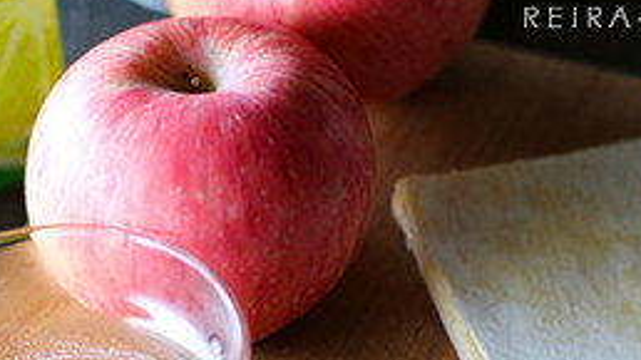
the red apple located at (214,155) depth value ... 0.484 m.
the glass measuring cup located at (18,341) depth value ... 0.507 m.
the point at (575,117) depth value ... 0.587 m.
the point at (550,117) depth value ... 0.587 m.
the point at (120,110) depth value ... 0.490 m.
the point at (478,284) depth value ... 0.518 m.
